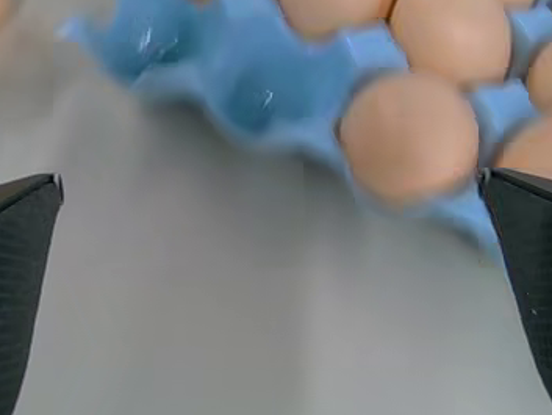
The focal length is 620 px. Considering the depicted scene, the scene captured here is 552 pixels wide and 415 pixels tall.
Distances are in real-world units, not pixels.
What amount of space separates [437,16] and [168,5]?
97 millimetres

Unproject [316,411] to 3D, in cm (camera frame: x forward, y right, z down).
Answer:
(16.8, 1.0, 5.2)

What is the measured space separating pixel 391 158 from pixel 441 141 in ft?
0.048

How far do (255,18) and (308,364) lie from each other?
0.377 ft

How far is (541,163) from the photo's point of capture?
176 millimetres

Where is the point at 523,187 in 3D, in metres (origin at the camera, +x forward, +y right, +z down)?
(0.096, 0.037, -0.003)

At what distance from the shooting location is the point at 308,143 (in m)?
0.186

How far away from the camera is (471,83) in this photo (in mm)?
203

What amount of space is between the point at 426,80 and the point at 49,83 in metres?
0.136

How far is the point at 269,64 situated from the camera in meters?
0.212

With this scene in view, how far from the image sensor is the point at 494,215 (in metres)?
0.106

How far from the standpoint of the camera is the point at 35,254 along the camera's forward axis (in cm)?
9.1

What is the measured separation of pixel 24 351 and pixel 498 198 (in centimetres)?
7.6

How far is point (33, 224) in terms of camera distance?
9.0 cm

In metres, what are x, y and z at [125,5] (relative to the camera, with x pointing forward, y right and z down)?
(0.223, -0.056, -0.076)

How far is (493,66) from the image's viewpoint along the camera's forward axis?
0.672 feet

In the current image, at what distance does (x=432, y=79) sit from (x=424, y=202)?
0.124ft

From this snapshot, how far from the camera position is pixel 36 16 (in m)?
0.245
